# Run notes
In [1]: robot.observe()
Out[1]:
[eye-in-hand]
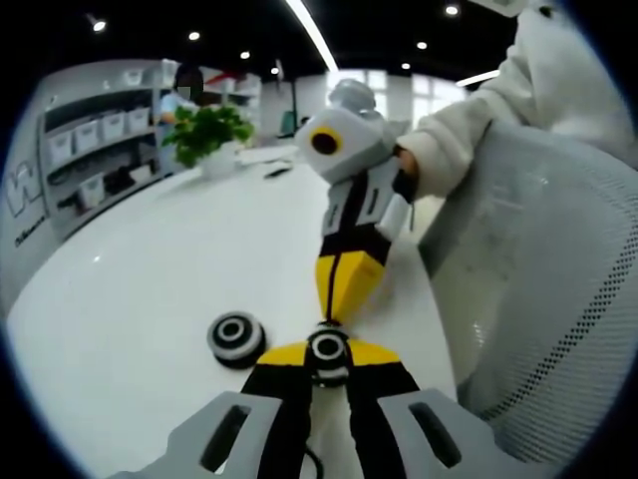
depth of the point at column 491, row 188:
0.169 m
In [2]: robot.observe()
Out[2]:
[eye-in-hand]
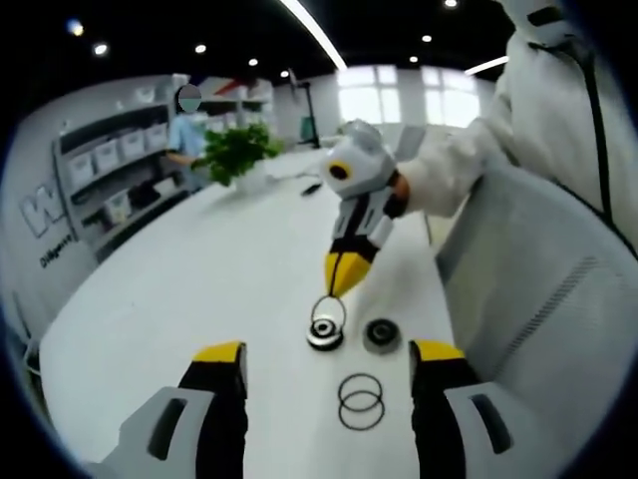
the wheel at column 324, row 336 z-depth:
0.217 m
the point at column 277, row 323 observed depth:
0.264 m
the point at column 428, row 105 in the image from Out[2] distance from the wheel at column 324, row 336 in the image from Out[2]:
5.216 m
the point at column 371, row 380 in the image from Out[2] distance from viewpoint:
0.182 m
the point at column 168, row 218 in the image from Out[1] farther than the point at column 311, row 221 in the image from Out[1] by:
0.061 m
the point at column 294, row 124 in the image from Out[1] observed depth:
1.760 m
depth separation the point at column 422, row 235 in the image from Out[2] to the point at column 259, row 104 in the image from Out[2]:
2.968 m
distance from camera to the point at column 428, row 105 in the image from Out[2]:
3.579 m
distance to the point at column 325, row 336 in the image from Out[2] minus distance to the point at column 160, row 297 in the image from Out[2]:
-0.113 m
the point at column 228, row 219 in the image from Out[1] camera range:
0.345 m
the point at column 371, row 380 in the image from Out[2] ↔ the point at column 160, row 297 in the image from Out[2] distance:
0.410 m
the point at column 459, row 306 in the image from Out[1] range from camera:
0.171 m
